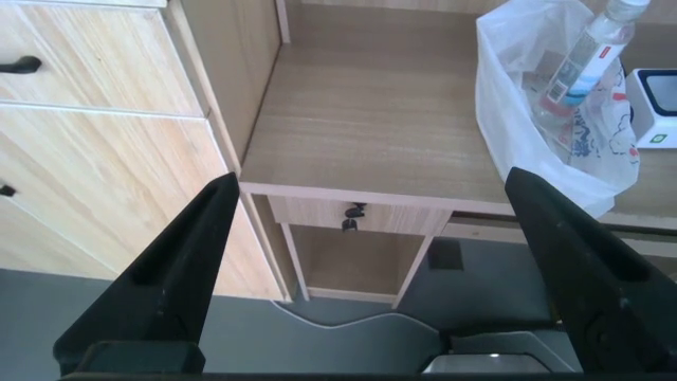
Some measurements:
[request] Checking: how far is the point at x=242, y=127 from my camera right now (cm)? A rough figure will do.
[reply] approx. 50 cm
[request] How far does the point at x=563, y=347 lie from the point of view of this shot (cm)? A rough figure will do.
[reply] approx. 103 cm
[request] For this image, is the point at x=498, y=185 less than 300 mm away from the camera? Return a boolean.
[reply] false
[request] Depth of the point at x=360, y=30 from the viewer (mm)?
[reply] approx. 686 mm
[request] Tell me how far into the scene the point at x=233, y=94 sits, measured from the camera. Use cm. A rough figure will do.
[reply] approx. 45 cm
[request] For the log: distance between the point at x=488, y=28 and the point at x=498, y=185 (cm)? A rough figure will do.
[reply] approx. 25 cm
